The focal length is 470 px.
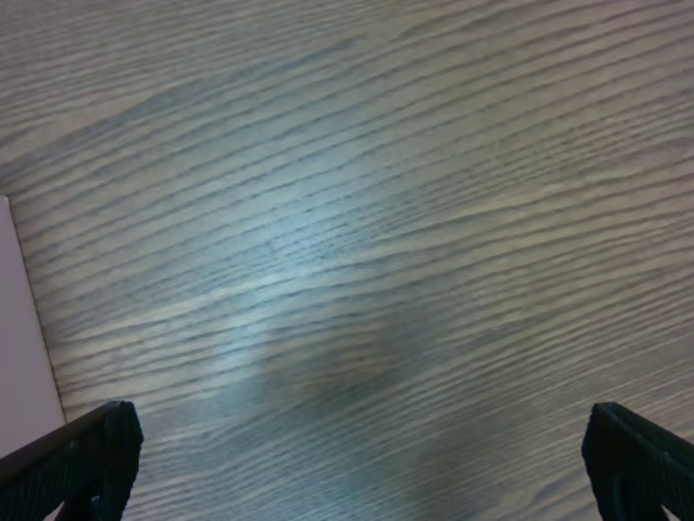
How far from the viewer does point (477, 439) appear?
0.268m

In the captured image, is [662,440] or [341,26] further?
[341,26]

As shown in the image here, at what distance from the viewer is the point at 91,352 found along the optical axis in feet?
0.846

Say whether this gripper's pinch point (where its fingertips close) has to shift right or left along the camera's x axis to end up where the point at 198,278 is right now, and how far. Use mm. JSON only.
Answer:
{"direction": "left", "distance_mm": 84}

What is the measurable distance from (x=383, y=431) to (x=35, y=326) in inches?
7.82

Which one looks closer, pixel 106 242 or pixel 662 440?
pixel 662 440

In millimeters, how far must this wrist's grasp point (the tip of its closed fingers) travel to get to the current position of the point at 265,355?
176

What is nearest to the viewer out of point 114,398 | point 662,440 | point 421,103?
point 662,440

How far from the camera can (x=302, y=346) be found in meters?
0.265

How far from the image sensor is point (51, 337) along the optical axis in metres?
0.257

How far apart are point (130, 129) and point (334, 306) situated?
0.504 feet

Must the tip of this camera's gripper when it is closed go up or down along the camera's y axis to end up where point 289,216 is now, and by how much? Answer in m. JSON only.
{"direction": "up", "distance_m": 0.060}

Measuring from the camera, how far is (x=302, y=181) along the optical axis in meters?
0.271

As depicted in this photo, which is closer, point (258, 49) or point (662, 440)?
point (662, 440)

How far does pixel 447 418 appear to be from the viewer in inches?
10.53

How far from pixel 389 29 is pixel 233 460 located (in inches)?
10.45

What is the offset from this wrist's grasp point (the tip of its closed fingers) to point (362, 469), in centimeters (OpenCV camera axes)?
(0.7, 8.3, 16.8)

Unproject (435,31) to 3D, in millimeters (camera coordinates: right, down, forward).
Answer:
(54, -139, 282)

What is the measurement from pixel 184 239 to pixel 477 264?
0.169 metres

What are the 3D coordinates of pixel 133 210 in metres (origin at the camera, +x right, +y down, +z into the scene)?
(-0.120, -0.028, 0.264)

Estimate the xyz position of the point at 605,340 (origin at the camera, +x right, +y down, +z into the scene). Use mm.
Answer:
(154, 48, 276)

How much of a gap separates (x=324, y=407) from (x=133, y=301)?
0.121m

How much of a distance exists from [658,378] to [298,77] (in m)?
0.280

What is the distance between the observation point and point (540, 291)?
27.6cm

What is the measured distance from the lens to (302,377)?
0.866 ft

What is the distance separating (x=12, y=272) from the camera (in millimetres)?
246

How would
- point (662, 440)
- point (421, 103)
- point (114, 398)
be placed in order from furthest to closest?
point (421, 103) > point (114, 398) > point (662, 440)
